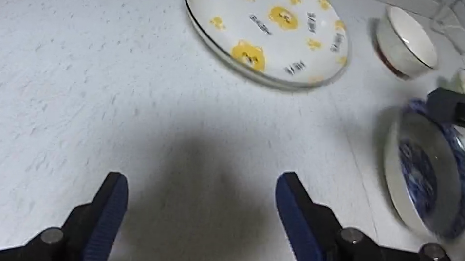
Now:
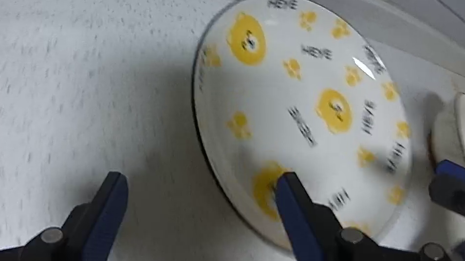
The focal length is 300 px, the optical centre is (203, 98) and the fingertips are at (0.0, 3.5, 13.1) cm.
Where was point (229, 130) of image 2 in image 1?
[211, 24]
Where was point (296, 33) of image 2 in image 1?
out of view
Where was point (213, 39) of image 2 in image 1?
out of view
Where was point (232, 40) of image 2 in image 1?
out of view
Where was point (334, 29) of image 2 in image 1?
out of view
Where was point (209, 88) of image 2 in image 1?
[195, 3]
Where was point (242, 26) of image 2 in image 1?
out of view
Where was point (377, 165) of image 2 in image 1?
[323, 48]
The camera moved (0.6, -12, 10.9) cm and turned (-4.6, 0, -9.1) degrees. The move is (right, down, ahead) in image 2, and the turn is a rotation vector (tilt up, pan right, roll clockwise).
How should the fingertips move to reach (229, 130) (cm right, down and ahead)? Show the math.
Match in image 1: (211, 24)
Lens distortion: small
Corrected for the turn = (211, 24) rotated by (4.6, 0, 9.1) degrees = (225, 0)
Disparity in y = 0 - 130 = -130 px
Pixels from centre = 0 - 98 = -98 px
Depth = (focal length * move down - pixels from centre * move ahead) / disparity = (300 * (-12) - (-98) * 10.9) / (-130) = (-3600 - (-1068.2)) / (-130) = -2531.8 / (-130) = 19.5 cm
Right of the camera = (x - centre x) * depth / focal length = (229 - 203) * 19.5 / 300 = 1.7 cm
Down from the camera = (y - centre y) * depth / focal length = (130 - 98) * 19.5 / 300 = 2.1 cm
Offset = (right, down, depth) - fingertips = (1.7, 2.1, 19.5) - (0.0, 3.5, 13.1) = (1.7, -1.4, 6.4) cm
Would the fingertips close on that exact spot? no
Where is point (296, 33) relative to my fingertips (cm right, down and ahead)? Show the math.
Match in image 1: out of view, so can't triangulate
Estimated depth ~ 24.2 cm
Right of the camera ~ 8.0 cm
Down from the camera ~ -5.6 cm
Offset = (right, down, depth) - fingertips = (8.0, -5.6, 24.2) - (0.0, 3.5, 13.1) = (8.0, -9.1, 11.1) cm
Would the fingertips close on that exact spot? no
